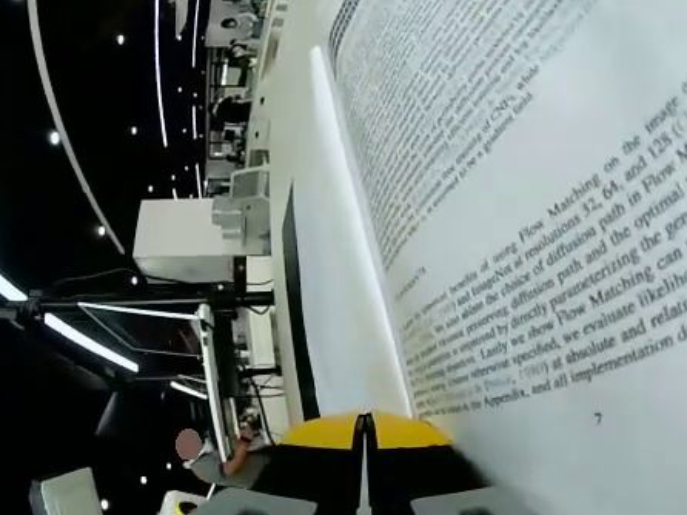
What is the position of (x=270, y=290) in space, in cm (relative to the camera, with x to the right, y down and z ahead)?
(-16.8, 7.5, 73.2)

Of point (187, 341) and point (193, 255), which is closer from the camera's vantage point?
point (187, 341)

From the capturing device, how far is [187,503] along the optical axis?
0.610ft

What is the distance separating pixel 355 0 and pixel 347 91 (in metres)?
0.061

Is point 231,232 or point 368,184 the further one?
point 231,232

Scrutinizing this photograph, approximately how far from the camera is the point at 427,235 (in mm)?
87

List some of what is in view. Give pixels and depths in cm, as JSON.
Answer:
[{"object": "printed page", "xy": [592, 205], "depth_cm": 3.9}]

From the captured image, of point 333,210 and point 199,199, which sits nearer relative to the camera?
point 333,210

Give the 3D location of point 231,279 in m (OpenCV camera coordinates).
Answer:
(-1.668, 0.320, 4.654)

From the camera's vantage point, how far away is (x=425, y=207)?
87mm

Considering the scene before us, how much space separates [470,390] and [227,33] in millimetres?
6377

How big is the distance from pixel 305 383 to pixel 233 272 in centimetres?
444.6

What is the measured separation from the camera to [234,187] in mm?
3231

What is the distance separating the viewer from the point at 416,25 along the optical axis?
0.086 meters

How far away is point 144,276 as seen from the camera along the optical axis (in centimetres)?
443.3

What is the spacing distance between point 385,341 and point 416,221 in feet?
0.157

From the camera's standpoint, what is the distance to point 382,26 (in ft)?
0.360

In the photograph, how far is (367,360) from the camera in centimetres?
13.5
